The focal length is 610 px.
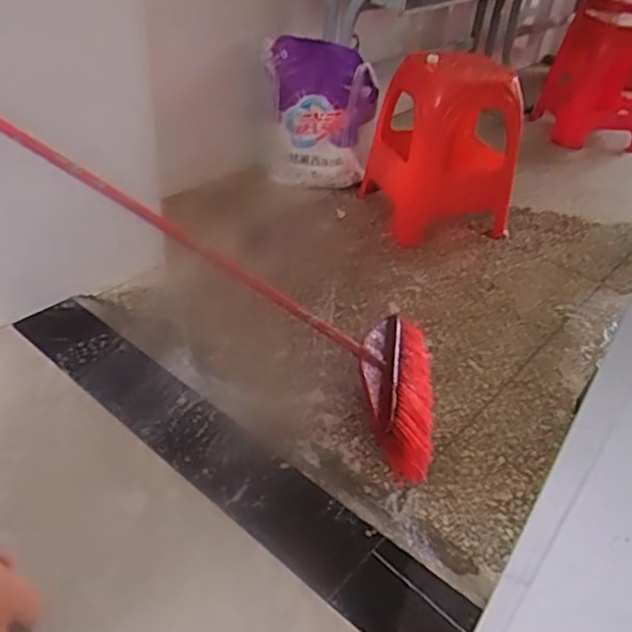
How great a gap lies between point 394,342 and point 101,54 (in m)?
1.388

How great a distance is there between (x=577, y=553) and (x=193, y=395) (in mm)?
817

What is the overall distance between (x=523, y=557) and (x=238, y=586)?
18.66 inches

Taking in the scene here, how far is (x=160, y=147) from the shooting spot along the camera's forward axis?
201.7 cm

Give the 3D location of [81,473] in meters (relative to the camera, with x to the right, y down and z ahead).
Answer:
(-0.399, 0.268, 1.044)

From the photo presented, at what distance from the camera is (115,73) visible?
1967 mm

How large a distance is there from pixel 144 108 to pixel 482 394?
4.692 feet

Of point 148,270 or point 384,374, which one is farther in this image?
point 148,270

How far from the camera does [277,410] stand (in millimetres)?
1234

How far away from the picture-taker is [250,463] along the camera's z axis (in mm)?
1091

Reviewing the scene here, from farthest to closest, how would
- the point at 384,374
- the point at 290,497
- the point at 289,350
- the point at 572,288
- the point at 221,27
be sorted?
the point at 221,27 → the point at 572,288 → the point at 289,350 → the point at 384,374 → the point at 290,497

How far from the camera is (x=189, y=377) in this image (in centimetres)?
128.4

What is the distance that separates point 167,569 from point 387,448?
0.435m

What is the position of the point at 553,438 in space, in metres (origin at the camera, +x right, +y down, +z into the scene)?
(0.464, 0.238, 1.195)

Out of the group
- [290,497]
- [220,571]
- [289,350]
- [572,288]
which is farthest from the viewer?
[572,288]

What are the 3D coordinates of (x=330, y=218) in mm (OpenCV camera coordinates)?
(45, -308, 1933)

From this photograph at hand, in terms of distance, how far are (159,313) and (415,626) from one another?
2.928 ft

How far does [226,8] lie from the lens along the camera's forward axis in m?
2.104

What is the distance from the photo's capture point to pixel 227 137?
80.95 inches

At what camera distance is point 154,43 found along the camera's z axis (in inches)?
79.89

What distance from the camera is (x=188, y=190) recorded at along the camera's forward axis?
6.708 ft

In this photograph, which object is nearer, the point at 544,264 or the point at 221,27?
the point at 544,264
